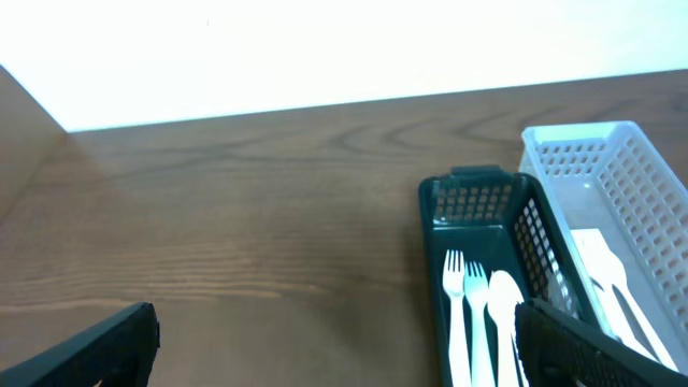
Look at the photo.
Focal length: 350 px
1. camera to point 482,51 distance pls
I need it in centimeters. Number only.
54.2
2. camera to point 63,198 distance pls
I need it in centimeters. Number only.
54.2
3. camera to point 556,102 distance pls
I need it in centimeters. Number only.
57.1
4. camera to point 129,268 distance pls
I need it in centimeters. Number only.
45.2
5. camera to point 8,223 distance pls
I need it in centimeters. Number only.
52.1
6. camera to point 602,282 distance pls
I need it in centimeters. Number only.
37.5
